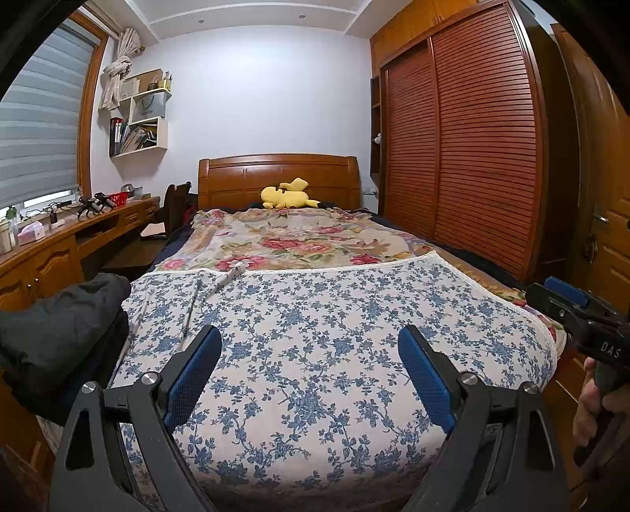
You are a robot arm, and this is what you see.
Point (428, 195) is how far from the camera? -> Looks like 125 cm.
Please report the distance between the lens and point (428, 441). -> It's about 25 cm away.
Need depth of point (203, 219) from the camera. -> That's 154 cm.
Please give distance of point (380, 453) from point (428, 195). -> That's roughly 134 cm.
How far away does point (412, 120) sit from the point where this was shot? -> I'd estimate 126 cm.
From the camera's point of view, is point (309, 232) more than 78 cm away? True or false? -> true
